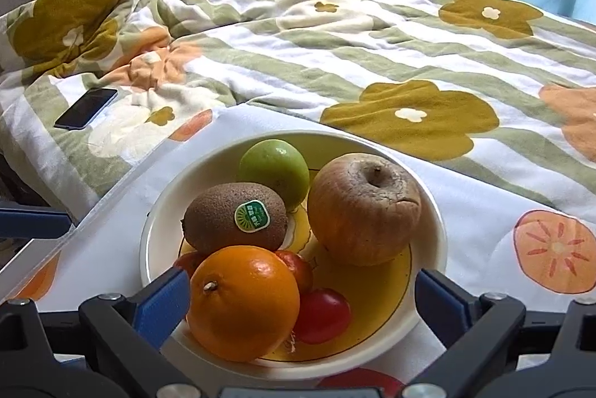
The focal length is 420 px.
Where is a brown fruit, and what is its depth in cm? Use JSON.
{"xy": [364, 205], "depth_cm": 23.5}
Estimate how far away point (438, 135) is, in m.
0.64
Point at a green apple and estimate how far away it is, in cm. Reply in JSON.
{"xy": [270, 162], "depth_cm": 28.7}
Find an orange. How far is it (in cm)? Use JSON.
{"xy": [245, 296], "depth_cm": 19.5}
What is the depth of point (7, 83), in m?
0.77
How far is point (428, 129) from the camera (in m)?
0.65
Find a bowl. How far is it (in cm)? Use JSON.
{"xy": [379, 294], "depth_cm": 25.5}
